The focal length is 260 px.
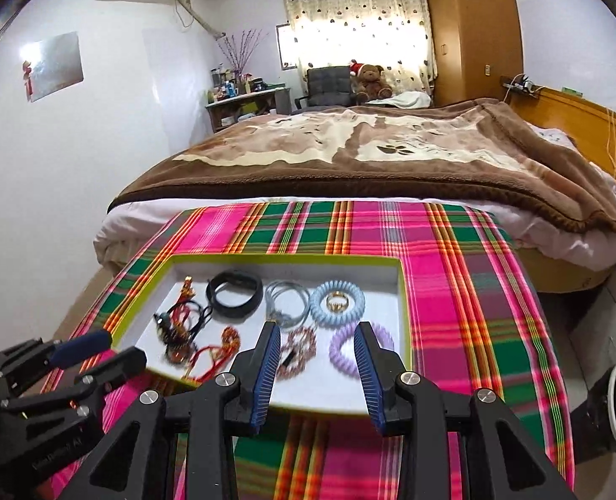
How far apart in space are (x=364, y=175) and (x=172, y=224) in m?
0.396

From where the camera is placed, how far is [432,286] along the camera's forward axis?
24.7 centimetres

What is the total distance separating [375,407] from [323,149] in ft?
2.925

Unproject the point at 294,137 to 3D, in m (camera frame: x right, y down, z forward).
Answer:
(-0.056, -0.463, 1.000)

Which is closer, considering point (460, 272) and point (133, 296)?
point (460, 272)

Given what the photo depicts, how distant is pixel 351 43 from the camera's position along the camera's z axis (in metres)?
1.903

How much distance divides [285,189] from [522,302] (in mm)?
483

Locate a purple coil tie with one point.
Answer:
[347, 349]

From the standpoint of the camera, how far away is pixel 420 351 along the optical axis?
0.192 metres

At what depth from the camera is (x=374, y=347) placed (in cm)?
9.3

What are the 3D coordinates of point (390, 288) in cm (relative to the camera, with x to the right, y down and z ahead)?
(8.3, 3.8, 25.1)

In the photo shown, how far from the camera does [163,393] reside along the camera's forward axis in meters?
0.184

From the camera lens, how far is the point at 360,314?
228 millimetres

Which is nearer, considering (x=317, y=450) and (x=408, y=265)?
(x=317, y=450)

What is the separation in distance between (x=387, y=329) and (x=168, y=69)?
2.361 meters

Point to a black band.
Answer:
(235, 293)

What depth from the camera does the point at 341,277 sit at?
0.263 m

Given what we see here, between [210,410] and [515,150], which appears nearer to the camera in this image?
[210,410]

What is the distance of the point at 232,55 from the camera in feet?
6.832

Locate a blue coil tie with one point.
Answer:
(337,303)
